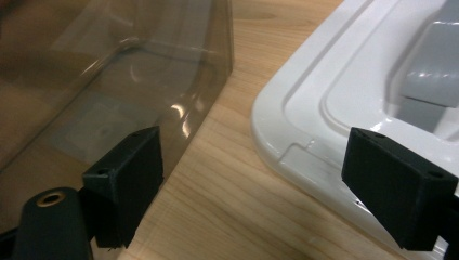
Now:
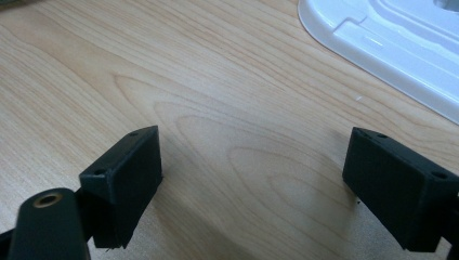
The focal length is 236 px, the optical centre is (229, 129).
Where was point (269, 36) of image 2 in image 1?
[219, 164]
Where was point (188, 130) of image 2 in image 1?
out of view
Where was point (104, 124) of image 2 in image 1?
out of view
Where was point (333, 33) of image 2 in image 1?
[280, 161]
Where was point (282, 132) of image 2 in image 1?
out of view
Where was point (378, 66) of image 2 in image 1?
[329, 199]
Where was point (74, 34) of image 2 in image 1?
[39, 181]
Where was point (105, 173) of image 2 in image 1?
on the gripper
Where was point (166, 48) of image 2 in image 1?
hidden
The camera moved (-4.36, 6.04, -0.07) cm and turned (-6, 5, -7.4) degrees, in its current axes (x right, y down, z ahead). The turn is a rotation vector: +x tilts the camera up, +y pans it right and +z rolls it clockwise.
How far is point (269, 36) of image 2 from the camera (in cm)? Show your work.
Match in image 1: (219, 164)
Lens distortion: small
Without the rotation = (219, 164) rotated by (6, -5, 7.4) degrees = (196, 136)
Shift in y = 136 - 36 = 100 px
Pixels from centre = 136 - 129 = 7 px
Depth = (focal length · move down - pixels from centre · move ahead) / shift = (236 · 6.04 - 7 · (-0.07)) / 100 = (1425.44 - (-0.49)) / 100 = 1425.93 / 100 = 14.3 cm
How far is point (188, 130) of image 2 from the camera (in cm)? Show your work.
Match in image 1: out of view, so can't triangulate
Depth by eye ≈ 11.2 cm
